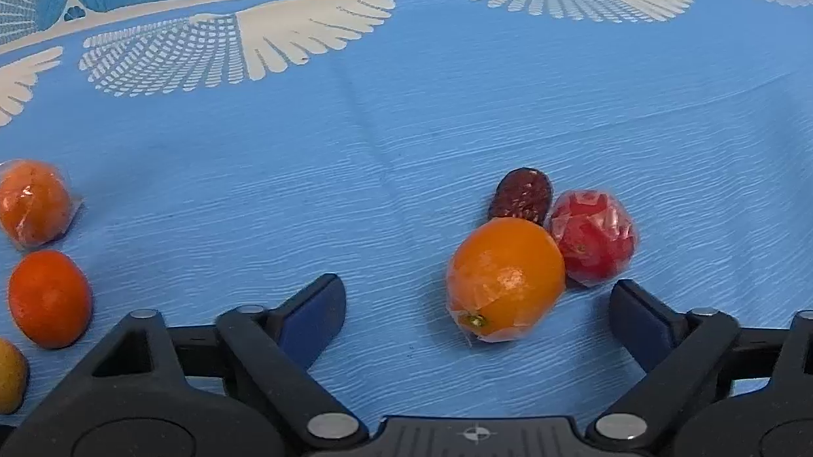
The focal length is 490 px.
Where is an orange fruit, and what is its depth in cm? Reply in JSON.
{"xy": [506, 275], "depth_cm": 13.0}
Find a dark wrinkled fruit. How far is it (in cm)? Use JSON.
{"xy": [524, 193], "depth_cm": 17.3}
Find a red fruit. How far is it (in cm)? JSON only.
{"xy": [593, 231], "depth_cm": 14.8}
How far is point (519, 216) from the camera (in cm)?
16.7
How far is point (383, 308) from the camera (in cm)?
14.9
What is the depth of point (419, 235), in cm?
17.4
